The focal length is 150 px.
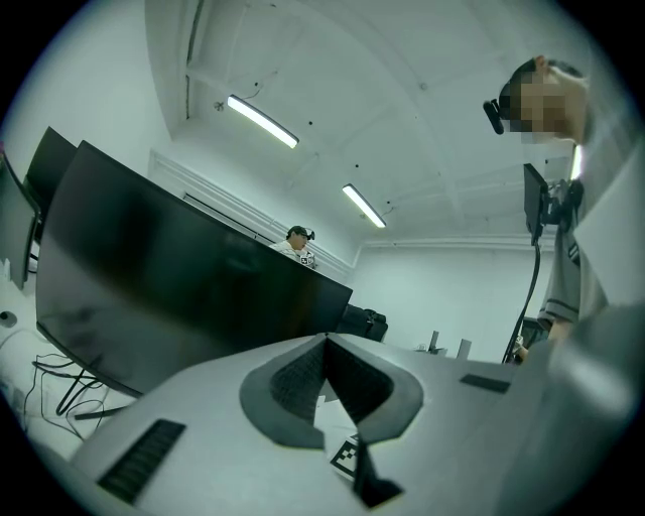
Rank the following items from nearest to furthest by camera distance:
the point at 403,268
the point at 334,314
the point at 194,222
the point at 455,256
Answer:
1. the point at 194,222
2. the point at 334,314
3. the point at 455,256
4. the point at 403,268

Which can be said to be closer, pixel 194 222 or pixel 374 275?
pixel 194 222

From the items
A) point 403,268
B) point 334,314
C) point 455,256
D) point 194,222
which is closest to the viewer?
point 194,222

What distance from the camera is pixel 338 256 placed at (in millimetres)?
3909

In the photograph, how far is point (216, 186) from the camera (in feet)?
7.151

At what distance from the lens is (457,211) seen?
2.150 metres

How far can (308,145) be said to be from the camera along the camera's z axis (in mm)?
2333

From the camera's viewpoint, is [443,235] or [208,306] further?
[443,235]

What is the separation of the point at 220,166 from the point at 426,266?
4616 millimetres

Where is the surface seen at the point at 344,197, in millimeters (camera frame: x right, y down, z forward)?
(477, -1419, 3344)

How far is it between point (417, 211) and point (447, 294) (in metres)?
1.750

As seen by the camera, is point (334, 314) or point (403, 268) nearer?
point (334, 314)

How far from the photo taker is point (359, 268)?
4.077m

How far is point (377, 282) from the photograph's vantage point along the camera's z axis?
3.502 m

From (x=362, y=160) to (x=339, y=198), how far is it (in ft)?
3.989

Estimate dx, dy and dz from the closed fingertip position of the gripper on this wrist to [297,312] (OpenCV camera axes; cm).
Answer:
(-5.2, 4.0, 14.0)

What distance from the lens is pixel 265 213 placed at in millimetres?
2648

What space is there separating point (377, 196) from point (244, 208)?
262.1 centimetres

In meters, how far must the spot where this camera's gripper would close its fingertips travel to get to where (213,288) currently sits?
0.178

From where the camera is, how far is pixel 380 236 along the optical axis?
3967 mm

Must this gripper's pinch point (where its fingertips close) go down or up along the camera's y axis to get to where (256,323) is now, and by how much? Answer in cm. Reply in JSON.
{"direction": "down", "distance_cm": 4.7}

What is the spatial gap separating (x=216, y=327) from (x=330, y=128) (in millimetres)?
2720

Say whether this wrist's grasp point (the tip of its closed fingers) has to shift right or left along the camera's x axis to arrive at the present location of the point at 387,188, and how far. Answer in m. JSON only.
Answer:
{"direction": "right", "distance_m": 1.214}

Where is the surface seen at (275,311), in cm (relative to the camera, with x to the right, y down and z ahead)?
(-7.6, 8.6, 23.1)

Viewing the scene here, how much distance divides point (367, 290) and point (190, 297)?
374.2 centimetres

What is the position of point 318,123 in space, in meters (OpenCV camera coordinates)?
(-0.068, -2.066, 1.875)

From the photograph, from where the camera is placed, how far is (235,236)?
0.641 feet
